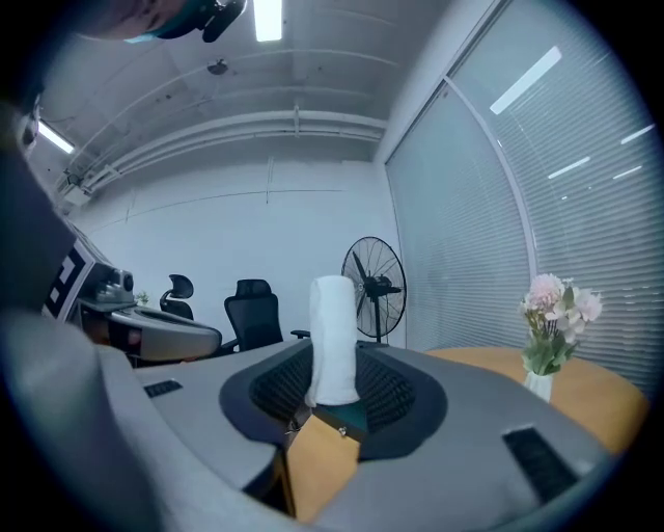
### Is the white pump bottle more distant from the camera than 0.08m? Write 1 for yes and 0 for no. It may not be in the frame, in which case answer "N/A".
N/A

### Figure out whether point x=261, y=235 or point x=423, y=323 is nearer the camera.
point x=423, y=323

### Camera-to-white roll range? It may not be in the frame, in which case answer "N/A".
about 0.10m

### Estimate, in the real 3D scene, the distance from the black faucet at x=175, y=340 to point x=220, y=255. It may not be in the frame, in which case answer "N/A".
N/A

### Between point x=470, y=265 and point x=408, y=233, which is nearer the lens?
point x=470, y=265

